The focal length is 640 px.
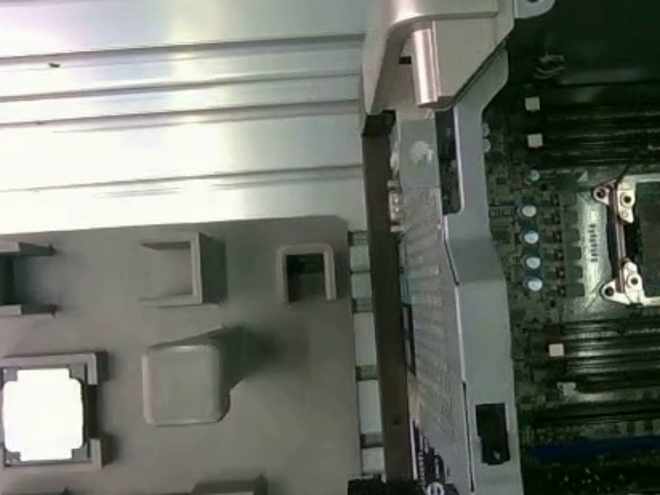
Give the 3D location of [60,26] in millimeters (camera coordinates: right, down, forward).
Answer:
(-161, -132, 384)

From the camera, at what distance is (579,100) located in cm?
36.1

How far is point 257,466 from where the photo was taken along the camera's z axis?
362 millimetres

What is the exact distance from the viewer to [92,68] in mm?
383

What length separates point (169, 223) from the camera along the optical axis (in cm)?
37.2

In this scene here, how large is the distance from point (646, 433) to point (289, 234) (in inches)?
9.18

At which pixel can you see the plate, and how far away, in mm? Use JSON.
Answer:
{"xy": [269, 401], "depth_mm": 364}

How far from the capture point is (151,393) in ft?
0.744

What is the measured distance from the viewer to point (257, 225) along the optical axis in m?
0.372

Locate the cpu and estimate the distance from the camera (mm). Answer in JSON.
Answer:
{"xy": [47, 412], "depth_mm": 348}

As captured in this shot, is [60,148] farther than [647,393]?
Yes

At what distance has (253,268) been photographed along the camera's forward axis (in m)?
0.369

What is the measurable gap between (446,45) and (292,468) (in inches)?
9.95

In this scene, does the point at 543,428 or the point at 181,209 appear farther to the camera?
the point at 181,209

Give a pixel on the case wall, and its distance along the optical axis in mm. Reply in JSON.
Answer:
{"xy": [438, 193], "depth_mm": 227}

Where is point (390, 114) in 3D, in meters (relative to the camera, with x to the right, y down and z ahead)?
(0.031, -0.068, 0.326)

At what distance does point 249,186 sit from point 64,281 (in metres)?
0.119

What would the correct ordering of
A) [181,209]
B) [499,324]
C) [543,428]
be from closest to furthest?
[499,324]
[543,428]
[181,209]

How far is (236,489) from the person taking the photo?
34.2cm

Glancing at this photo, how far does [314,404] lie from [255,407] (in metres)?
0.034
